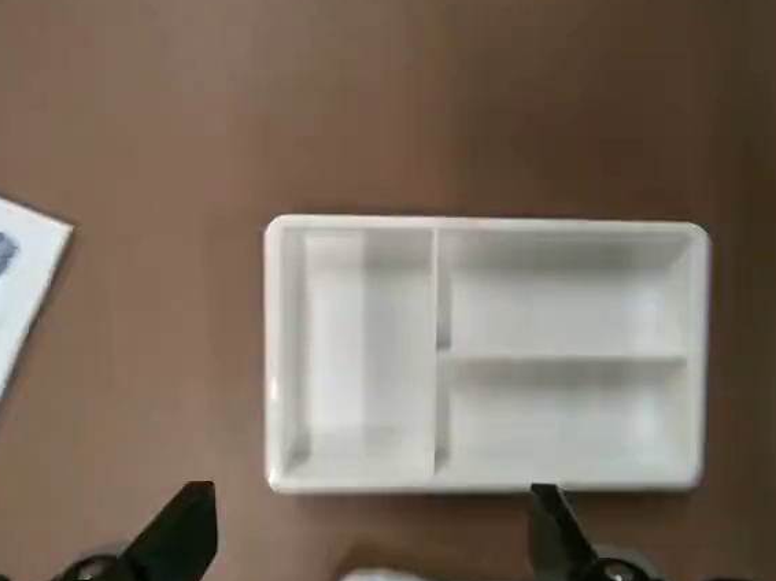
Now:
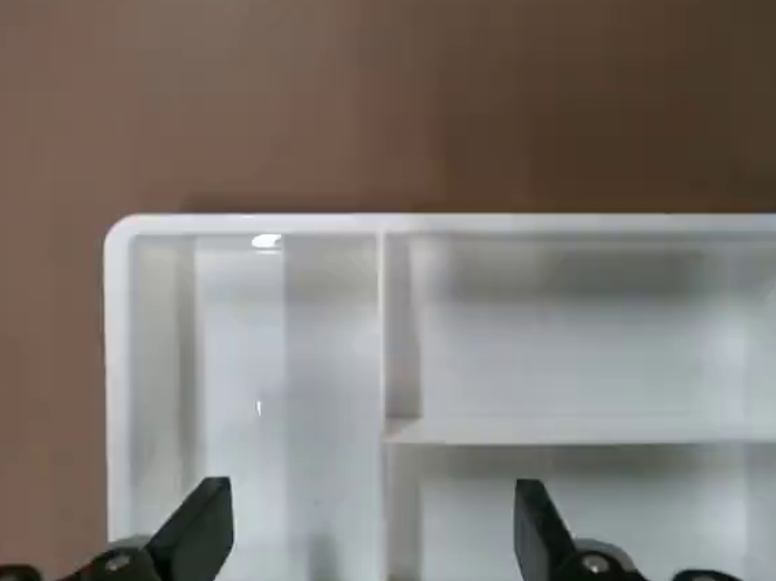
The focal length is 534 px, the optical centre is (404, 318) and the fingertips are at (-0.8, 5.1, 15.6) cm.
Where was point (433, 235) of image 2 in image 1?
[469, 231]
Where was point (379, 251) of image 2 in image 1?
[434, 240]
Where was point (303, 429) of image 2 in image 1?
[378, 353]
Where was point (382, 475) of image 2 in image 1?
[436, 381]
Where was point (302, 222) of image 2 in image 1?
[388, 221]
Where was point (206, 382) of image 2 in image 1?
[314, 323]
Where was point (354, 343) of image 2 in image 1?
[412, 298]
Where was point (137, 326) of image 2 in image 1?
[281, 285]
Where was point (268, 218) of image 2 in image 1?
[367, 218]
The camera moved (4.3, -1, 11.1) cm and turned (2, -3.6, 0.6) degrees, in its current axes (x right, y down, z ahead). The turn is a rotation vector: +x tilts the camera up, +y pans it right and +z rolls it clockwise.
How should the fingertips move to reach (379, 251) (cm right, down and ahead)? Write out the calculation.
Match in image 1: (434, 240)
Lens distortion: small
Without the rotation = (434, 240) rotated by (-2, 3.6, -0.6) degrees = (467, 258)
Shift in x = 467 - 379 = 88 px
Pixels from centre = 467 - 404 = 63 px
Depth = (focal length · move right - pixels from centre · move ahead) / shift = (534 · 4.3 - 63 · 11.1) / 88 = (2296.2 - 699.3) / 88 = 1596.9 / 88 = 18.1 cm
Right of the camera = (x - centre x) · depth / focal length = (379 - 404) · 18.1 / 534 = -0.8 cm
Down from the camera = (y - centre y) · depth / focal length = (251 - 318) · 18.1 / 534 = -2.3 cm
Offset = (right, down, depth) - fingertips = (-0.8, -2.3, 18.1) - (-0.8, 5.1, 15.6) = (0.0, -7.4, 2.5) cm
Between the fingers? no
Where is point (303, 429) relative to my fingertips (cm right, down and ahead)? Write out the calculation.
Match in image 1: (378, 353)
Lens distortion: small
Without the rotation = (378, 353) rotated by (-2, 3.6, -0.6) degrees = (412, 372)
Shift in x = 412 - 303 = 109 px
Pixels from centre = 412 - 404 = 8 px
Depth = (focal length · move right - pixels from centre · move ahead) / shift = (534 · 4.3 - 8 · 11.1) / 109 = (2296.2 - 88.8) / 109 = 2207.4 / 109 = 20.3 cm
Right of the camera = (x - centre x) · depth / focal length = (303 - 404) · 20.3 / 534 = -3.8 cm
Down from the camera = (y - centre y) · depth / focal length = (429 - 318) · 20.3 / 534 = 4.2 cm
Offset = (right, down, depth) - fingertips = (-3.8, 4.2, 20.3) - (-0.8, 5.1, 15.6) = (-3.0, -0.9, 4.7) cm
Between the fingers? no
